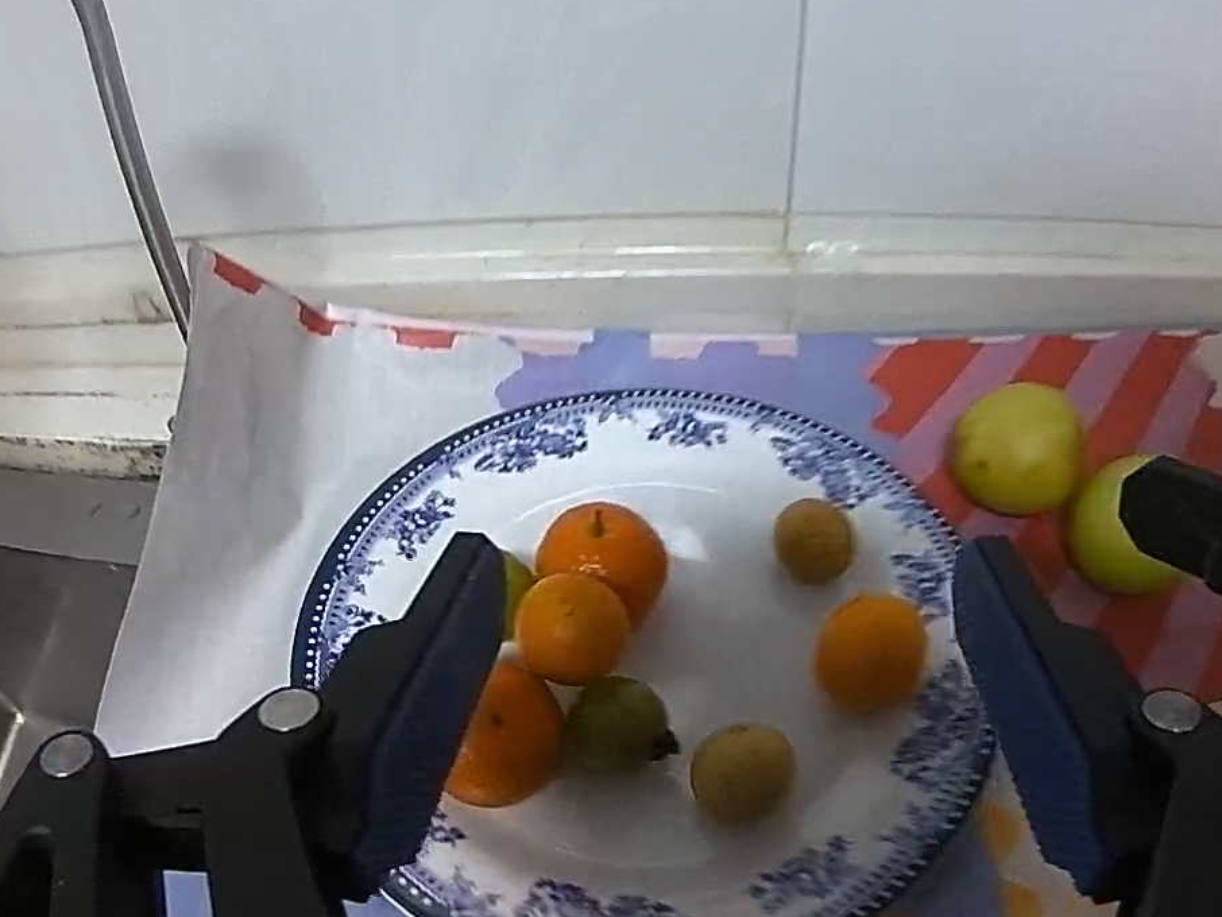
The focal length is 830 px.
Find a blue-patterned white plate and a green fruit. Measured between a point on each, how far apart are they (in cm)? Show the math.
Blue-patterned white plate: pixel (607, 882), depth ≈ 17.9 cm
Green fruit: pixel (1020, 438), depth ≈ 27.3 cm
Difference across the image ≈ 16.9 cm
Depth difference = 27.3 - 17.9 = 9.4 cm
Distance = sqrt(difference across the image^2 + depth difference^2) = sqrt(16.9^2 + 9.4^2) = 19.3 cm
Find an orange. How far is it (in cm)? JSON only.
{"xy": [518, 730], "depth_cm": 18.9}
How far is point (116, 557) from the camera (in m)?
0.271
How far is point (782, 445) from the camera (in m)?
0.308
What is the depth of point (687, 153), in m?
0.327
